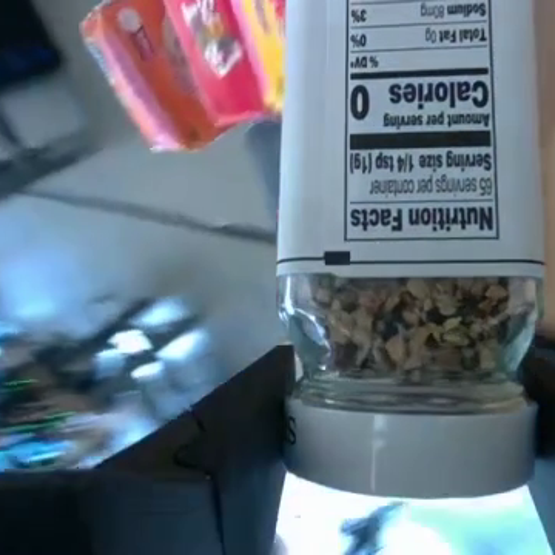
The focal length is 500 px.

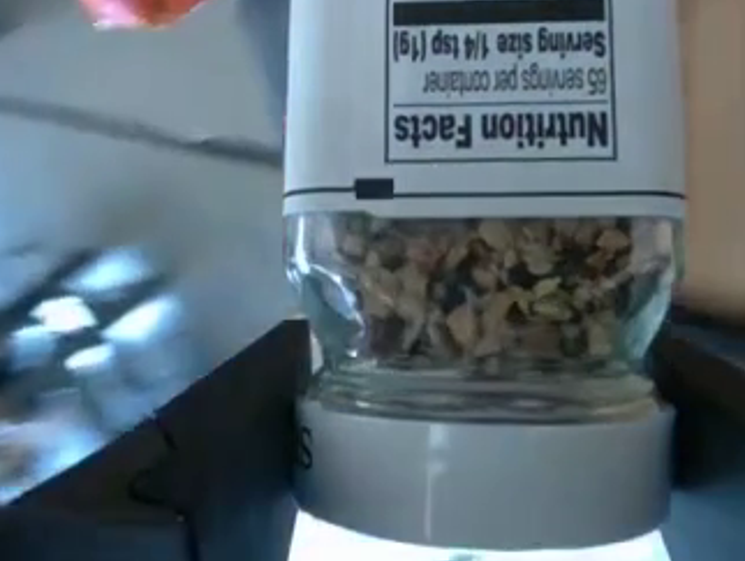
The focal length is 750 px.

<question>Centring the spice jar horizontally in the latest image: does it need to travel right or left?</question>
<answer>Left</answer>
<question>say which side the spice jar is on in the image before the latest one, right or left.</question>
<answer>Right</answer>
